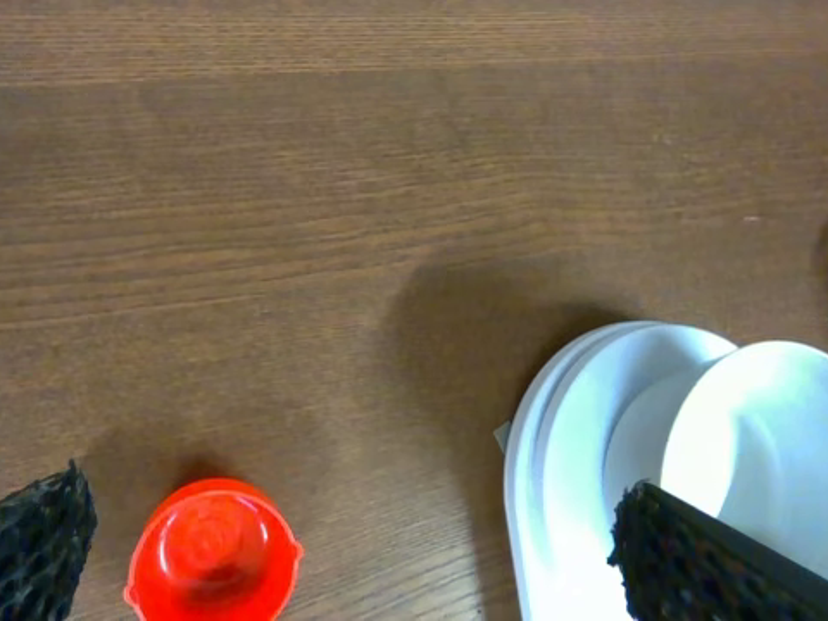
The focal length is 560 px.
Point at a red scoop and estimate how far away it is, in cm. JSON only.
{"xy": [219, 551], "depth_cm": 22.1}
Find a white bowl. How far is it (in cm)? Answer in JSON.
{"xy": [780, 411], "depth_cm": 24.2}
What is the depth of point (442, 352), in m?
0.268
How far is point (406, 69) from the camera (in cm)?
28.8
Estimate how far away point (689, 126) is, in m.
0.332
